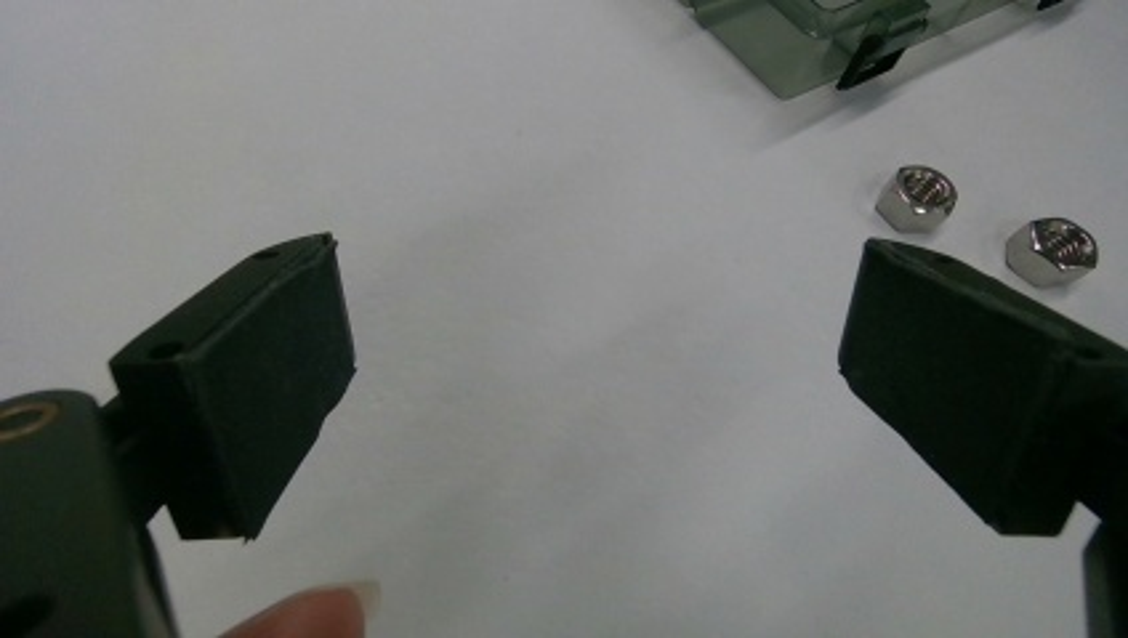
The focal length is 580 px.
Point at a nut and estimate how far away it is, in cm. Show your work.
Position in the image: (1052, 245)
Endpoints: (1052, 219), (1052, 285)
Size in pixels = 285 - 219 = 66 px
Physical size: about 2.3 cm
Depth = focal length * physical size / size in pixels = 580 * 2.3 / 66 = 20.2 cm
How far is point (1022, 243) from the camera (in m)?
0.193
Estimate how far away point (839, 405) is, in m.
0.171
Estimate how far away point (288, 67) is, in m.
0.225
